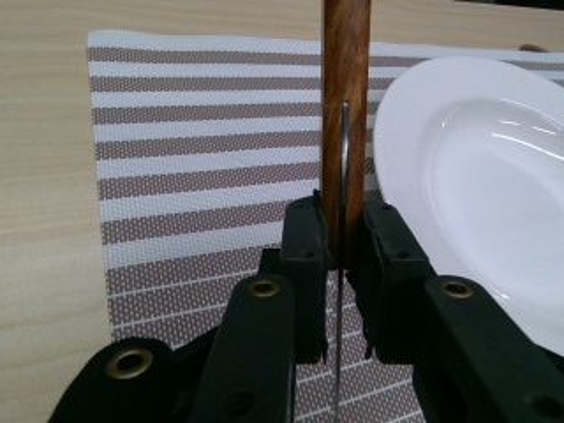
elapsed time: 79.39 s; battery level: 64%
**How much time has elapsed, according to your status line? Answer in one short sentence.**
The elapsed time is 79.39 s.

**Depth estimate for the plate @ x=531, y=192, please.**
0.232 m

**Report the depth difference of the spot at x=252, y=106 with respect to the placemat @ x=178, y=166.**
0.031 m

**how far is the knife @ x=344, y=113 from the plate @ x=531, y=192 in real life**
0.205 m

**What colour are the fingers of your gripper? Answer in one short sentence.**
My gripper's fingers are black.

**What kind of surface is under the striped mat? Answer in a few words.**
A light wooden surface

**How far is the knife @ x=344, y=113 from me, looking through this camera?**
0.086 m

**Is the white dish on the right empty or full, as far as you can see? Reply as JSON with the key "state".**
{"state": "empty"}

